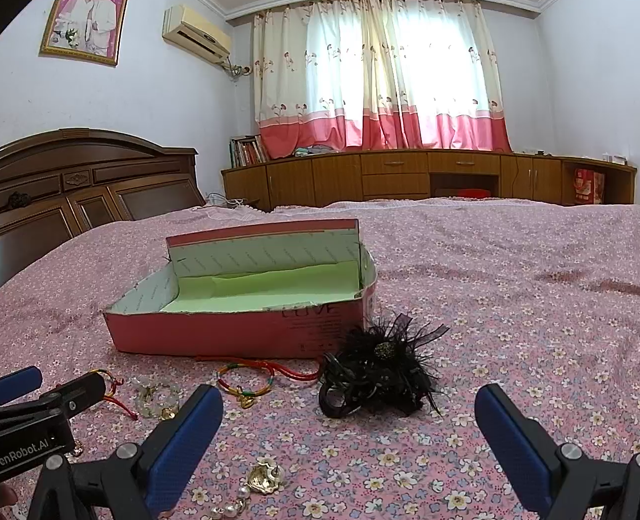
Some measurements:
Q1. Checking: how far is the black feathered hair clip @ (379, 372) from my camera right now, in centimeters?
A1. The camera is 17.2 centimeters from the black feathered hair clip @ (379, 372).

Q2. What depth would a depth sensor at the camera report for the cardboard box @ (247, 335), in centimeters?
A2. I'd say 23.9 centimeters.

Q3. What distance separates the surface at (248, 65) from the camera, in centimeters?
A3. Its depth is about 245.4 centimeters.

Q4. what is the distance from camera to the surface at (371, 425) minus the distance to the surface at (273, 503)
Use centimeters.
A4. Around 4.7 centimeters deeper.

Q5. How far apart are the cardboard box @ (247, 335) and the surface at (105, 260) in real space, point to point, in centimeters?
A5. Best guess: 62.8 centimeters.

